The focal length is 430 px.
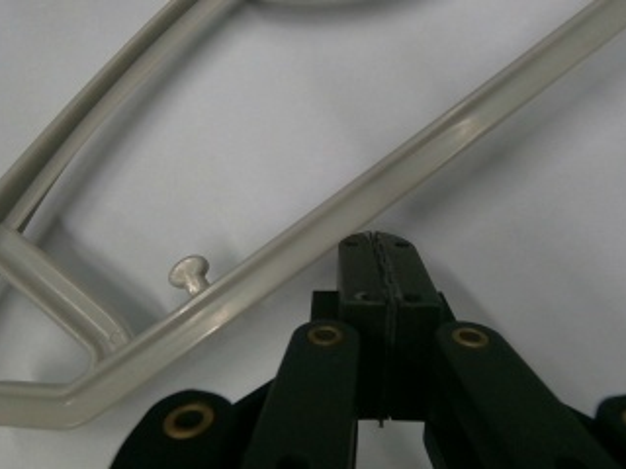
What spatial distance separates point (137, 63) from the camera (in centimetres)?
13.9

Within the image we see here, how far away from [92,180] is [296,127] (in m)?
0.067

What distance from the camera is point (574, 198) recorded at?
113mm

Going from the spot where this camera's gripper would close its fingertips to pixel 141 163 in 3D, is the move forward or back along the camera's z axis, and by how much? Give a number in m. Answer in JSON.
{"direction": "forward", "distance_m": 0.024}

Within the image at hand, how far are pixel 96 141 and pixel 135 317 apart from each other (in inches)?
2.35

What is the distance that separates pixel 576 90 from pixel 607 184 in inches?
1.17

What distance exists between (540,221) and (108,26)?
0.509 feet

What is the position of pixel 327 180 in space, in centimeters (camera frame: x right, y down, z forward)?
(0.5, -1.6, 12.5)

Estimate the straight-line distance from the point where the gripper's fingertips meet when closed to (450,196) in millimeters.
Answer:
33

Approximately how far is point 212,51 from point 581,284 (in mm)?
132

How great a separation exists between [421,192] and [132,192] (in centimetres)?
8.8

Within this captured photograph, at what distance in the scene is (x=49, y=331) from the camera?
128 mm

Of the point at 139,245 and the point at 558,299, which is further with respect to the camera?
the point at 139,245

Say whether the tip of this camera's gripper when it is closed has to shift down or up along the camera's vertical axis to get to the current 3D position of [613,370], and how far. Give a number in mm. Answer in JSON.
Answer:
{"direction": "down", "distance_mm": 25}

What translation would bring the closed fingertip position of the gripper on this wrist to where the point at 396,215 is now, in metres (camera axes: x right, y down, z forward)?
(0.010, -0.014, 0.008)

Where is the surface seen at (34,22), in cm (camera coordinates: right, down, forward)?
(-10.0, -7.6, 15.6)

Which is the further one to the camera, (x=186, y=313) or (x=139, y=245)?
(x=139, y=245)

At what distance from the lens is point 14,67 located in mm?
152

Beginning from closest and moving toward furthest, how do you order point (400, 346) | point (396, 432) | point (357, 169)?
point (400, 346) → point (396, 432) → point (357, 169)

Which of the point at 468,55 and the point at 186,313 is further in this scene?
the point at 468,55

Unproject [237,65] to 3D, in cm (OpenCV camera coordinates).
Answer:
(-2.4, -5.5, 13.9)

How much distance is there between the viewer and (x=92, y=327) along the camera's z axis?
0.101m

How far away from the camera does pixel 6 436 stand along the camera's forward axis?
0.122 m

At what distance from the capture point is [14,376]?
0.126m

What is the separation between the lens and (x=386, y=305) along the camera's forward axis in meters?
0.072

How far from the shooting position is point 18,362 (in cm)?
12.7

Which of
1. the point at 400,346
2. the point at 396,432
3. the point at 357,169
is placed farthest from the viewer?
the point at 357,169
